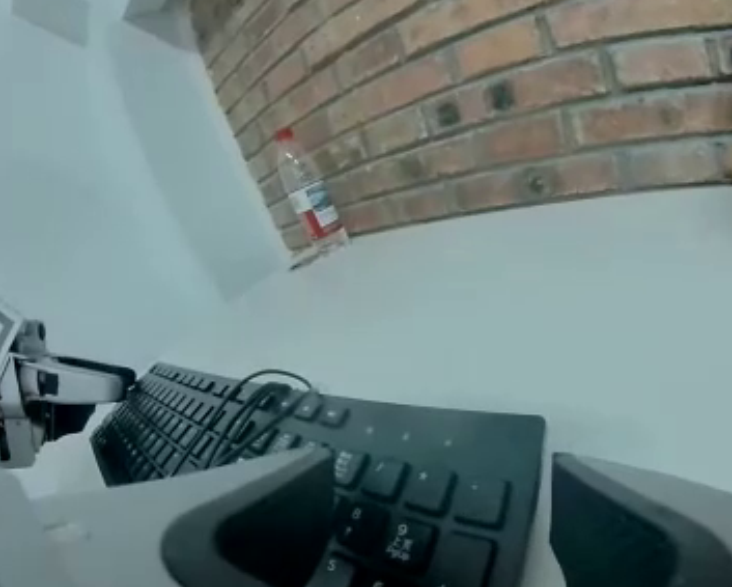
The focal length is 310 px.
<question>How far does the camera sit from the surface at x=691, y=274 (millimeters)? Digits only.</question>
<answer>137</answer>
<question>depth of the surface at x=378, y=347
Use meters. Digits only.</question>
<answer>0.240</answer>
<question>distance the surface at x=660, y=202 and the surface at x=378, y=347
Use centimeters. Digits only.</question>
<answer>32.6</answer>
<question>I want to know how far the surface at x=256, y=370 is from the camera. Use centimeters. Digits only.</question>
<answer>30.1</answer>
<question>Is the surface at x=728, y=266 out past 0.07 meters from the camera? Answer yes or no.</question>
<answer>yes</answer>
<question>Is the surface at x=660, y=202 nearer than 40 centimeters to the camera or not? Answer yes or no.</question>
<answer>yes</answer>
